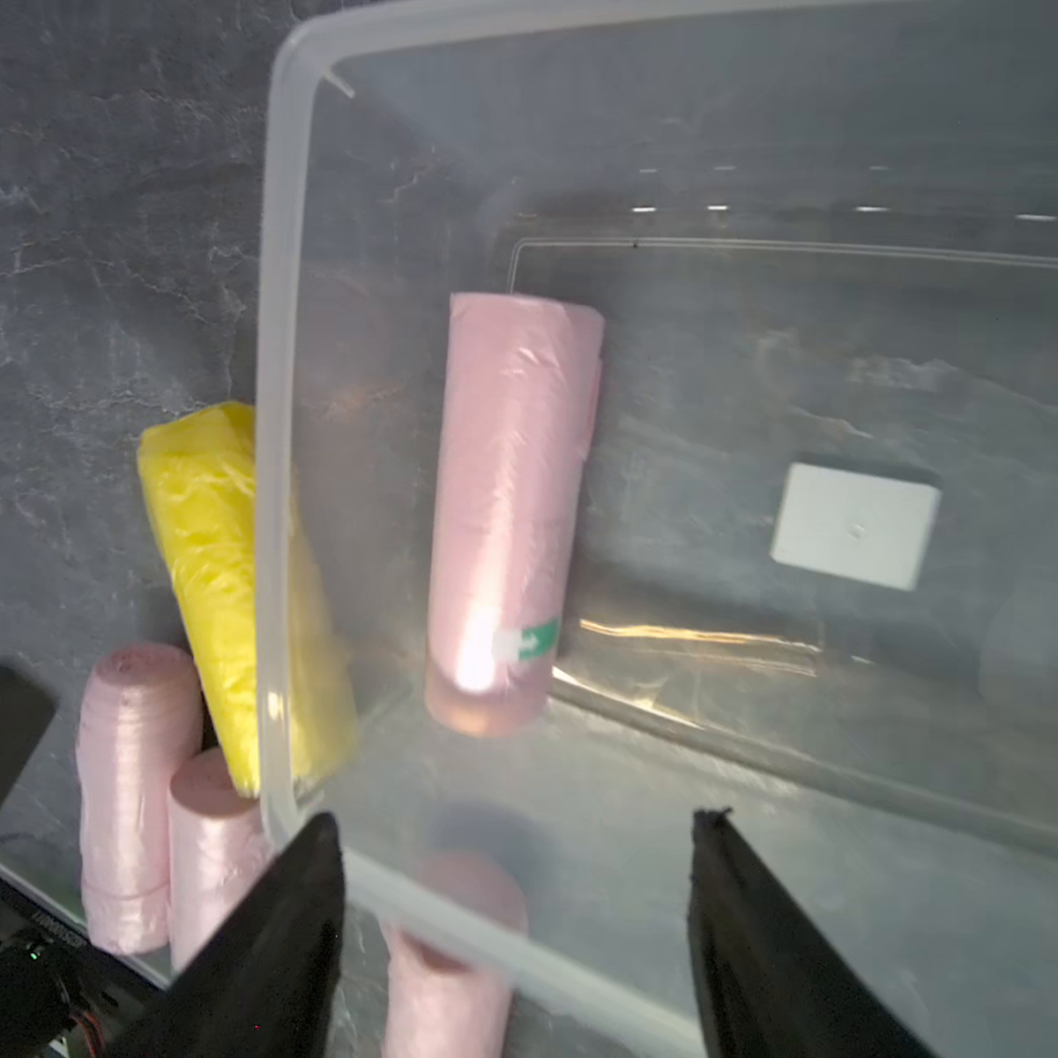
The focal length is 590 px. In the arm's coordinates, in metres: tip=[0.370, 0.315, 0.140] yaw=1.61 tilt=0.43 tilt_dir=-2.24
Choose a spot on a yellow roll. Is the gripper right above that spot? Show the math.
Yellow roll: at (197, 453)
Going straight down, the gripper lands at: (629, 603)
Error right in the picture ≈ -0.147 m
Error up in the picture ≈ 0.048 m
Picture right, in the arm's axes = (cos(yaw), sin(yaw)) = (cos(1.61), sin(1.61)) = (-0.039, 0.999)
Picture up, in the arm's axes = (-sin(yaw), cos(yaw)) = (-0.999, -0.039)
Move = error right × picture right + error up × picture up = -0.147 × (-0.039, 0.999) + 0.048 × (-0.999, -0.039) = (-0.042, -0.149) m
Target = tip + move = (0.370, 0.315) + (-0.042, -0.149) = (0.328, 0.166) m
Length of the move = √((-0.042)² + (-0.149)²) = 0.155 m
Lined up (within 0.02 m)? 0.155 ≥ 0.02, so no
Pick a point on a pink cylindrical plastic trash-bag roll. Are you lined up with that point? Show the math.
Pink cylindrical plastic trash-bag roll: at (220, 850)
Going straight down, the gripper lands at: (629, 603)
Error right in the picture ≈ -0.166 m
Error up in the picture ≈ -0.113 m
Picture right, in the arm's axes = (cos(yaw), sin(yaw)) = (cos(1.61), sin(1.61)) = (-0.039, 0.999)
Picture up, in the arm's axes = (-sin(yaw), cos(yaw)) = (-0.999, -0.039)
Move = error right × picture right + error up × picture up = -0.166 × (-0.039, 0.999) + (-0.113) × (-0.999, -0.039) = (0.119, -0.161) m
Target = tip + move = (0.370, 0.315) + (0.119, -0.161) = (0.489, 0.154) m
Length of the move = √(0.119² + (-0.161)²) = 0.200 m
Lined up (within 0.02 m)? 0.200 ≥ 0.02, so no
